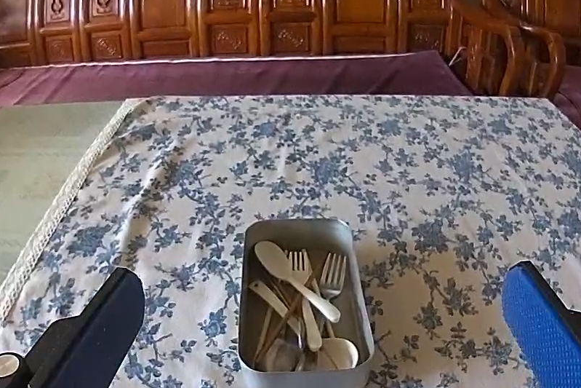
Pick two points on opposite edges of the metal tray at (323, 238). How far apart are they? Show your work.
True size ≈ 13.6 cm
Edges: (239, 310), (366, 310)
Size in the image = 366 − 239 = 127 px
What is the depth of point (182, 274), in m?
0.508
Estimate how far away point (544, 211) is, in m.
0.621
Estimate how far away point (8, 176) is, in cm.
66.3
